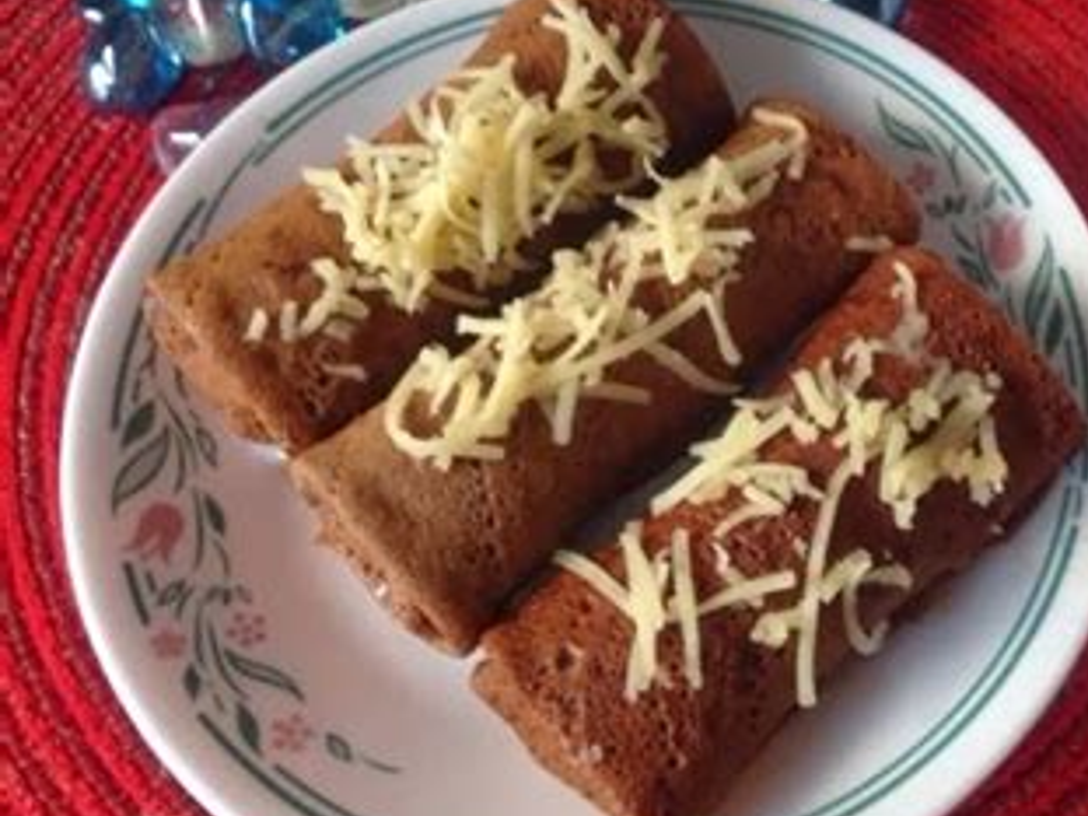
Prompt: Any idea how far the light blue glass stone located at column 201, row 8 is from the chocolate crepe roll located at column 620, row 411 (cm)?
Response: 11.5 centimeters

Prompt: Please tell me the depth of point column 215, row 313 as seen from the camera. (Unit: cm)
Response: 48.8 centimeters

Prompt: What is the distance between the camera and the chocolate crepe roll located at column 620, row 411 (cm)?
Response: 49.2 centimeters

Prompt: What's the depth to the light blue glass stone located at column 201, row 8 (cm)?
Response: 53.8 centimeters

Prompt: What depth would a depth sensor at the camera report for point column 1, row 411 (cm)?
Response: 50.5 centimeters

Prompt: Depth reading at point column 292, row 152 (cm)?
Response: 52.1 centimeters

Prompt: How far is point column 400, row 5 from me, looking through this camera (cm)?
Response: 54.8 centimeters

